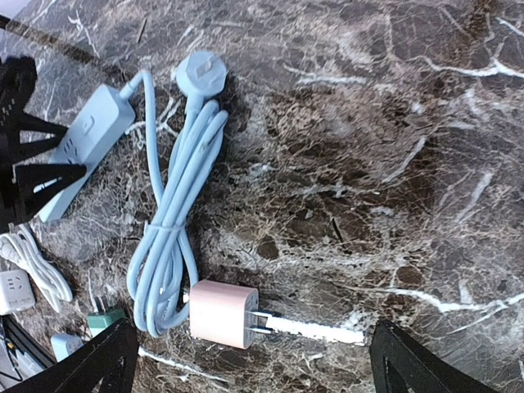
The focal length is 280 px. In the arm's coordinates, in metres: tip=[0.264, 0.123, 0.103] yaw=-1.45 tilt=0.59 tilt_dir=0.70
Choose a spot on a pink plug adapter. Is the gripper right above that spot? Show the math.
Pink plug adapter: at (223, 309)
Going straight down, the gripper lands at: (304, 278)
Offset right in the picture ≈ -0.049 m
Offset up in the picture ≈ -0.018 m
Picture right, in the arm's axes = (cos(yaw), sin(yaw)) = (cos(-1.45), sin(-1.45)) = (0.121, -0.993)
Picture up, in the arm's axes = (-sin(yaw), cos(yaw)) = (0.993, 0.121)
Move = offset right · picture right + offset up · picture up = -0.049 · (0.121, -0.993) + (-0.018) · (0.993, 0.121) = (-0.024, 0.046) m
Goal = tip + move = (0.264, 0.123) + (-0.024, 0.046) = (0.240, 0.169) m
Distance to move = √((-0.024)² + 0.046²) = 0.052 m
Lined up (within 0.02 m)? 0.052 ≥ 0.02, so no
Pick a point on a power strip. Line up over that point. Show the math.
Power strip: at (108, 115)
Going straight down, the gripper lands at: (304, 278)
Offset right in the picture ≈ -0.163 m
Offset up in the picture ≈ 0.131 m
Picture right, in the arm's axes = (cos(yaw), sin(yaw)) = (cos(-1.45), sin(-1.45)) = (0.121, -0.993)
Picture up, in the arm's axes = (-sin(yaw), cos(yaw)) = (0.993, 0.121)
Move = offset right · picture right + offset up · picture up = -0.163 · (0.121, -0.993) + 0.131 · (0.993, 0.121) = (0.110, 0.178) m
Goal = tip + move = (0.264, 0.123) + (0.110, 0.178) = (0.374, 0.301) m
Distance to move = √(0.110² + 0.178²) = 0.209 m
Lined up before the move (within 0.02 m)? 0.209 ≥ 0.02, so no
